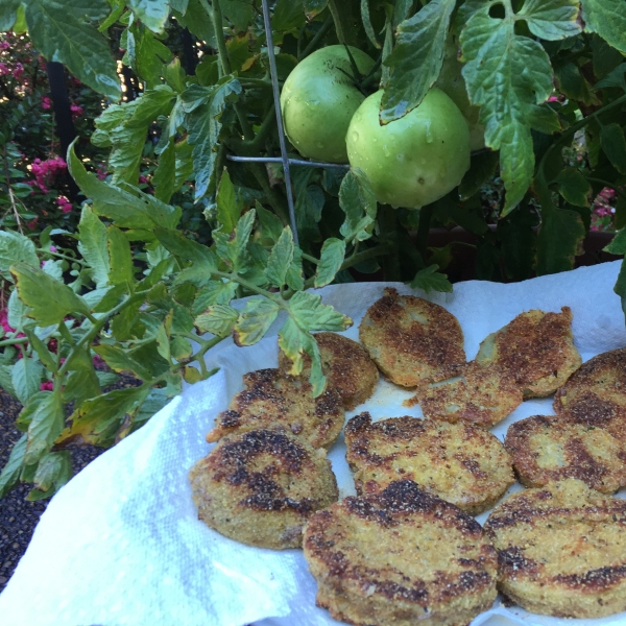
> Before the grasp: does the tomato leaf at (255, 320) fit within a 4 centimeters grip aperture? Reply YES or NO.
YES.
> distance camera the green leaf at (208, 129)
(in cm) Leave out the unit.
55.0
